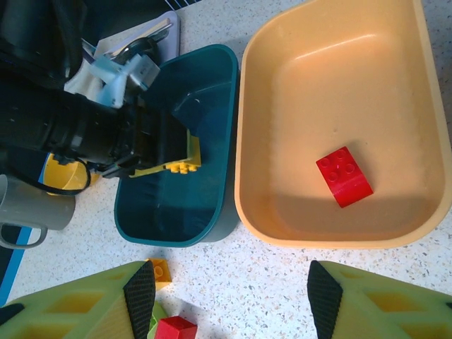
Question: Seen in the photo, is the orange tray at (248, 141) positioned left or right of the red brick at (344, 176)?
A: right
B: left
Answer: B

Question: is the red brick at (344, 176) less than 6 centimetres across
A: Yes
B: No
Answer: A

